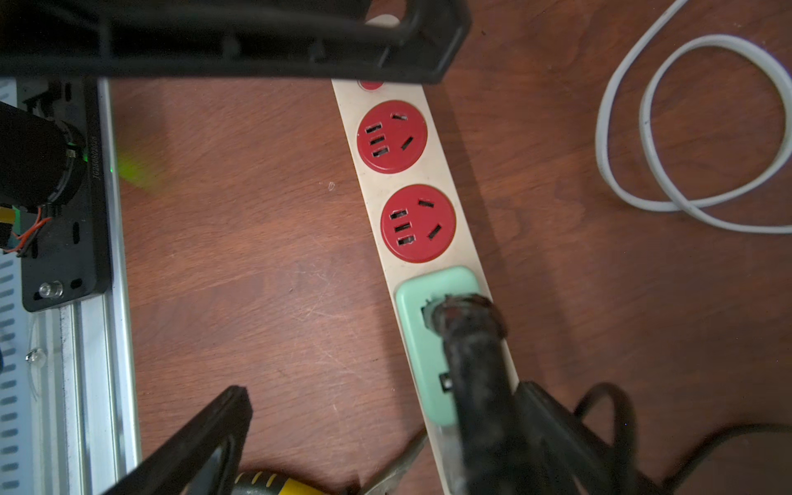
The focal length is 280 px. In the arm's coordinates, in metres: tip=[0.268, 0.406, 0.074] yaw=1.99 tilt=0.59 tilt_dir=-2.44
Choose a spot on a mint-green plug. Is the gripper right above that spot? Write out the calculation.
Mint-green plug: pixel (421, 326)
Where the gripper would land: (405, 351)
Gap right in the picture ~ 0.011 m
Gap up in the picture ~ 0.020 m
Picture right, in the arm's axes = (cos(yaw), sin(yaw)) = (cos(1.99), sin(1.99)) = (-0.407, 0.913)
Picture up, in the arm's axes = (-sin(yaw), cos(yaw)) = (-0.913, -0.407)
Move = gap right * picture right + gap up * picture up = 0.011 * (-0.407, 0.913) + 0.020 * (-0.913, -0.407) = (-0.023, 0.002) m
New position = tip + move = (0.268, 0.406) + (-0.023, 0.002) = (0.245, 0.408) m
Distance to move = sqrt((-0.023)**2 + 0.002**2) = 0.023 m
Lined up (within 0.02 m)? 0.023 >= 0.02, so no
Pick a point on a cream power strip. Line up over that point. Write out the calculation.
Cream power strip: pixel (432, 180)
Where the gripper would land: (405, 351)
Gap right in the picture ~ 0.016 m
Gap up in the picture ~ 0.080 m
Picture right, in the arm's axes = (cos(yaw), sin(yaw)) = (cos(1.99), sin(1.99)) = (-0.407, 0.913)
Picture up, in the arm's axes = (-sin(yaw), cos(yaw)) = (-0.913, -0.407)
Move = gap right * picture right + gap up * picture up = 0.016 * (-0.407, 0.913) + 0.080 * (-0.913, -0.407) = (-0.080, -0.018) m
New position = tip + move = (0.268, 0.406) + (-0.080, -0.018) = (0.188, 0.388) m
Distance to move = sqrt((-0.080)**2 + (-0.018)**2) = 0.082 m
Lined up already (within 0.02 m)? 0.082 >= 0.02, so no
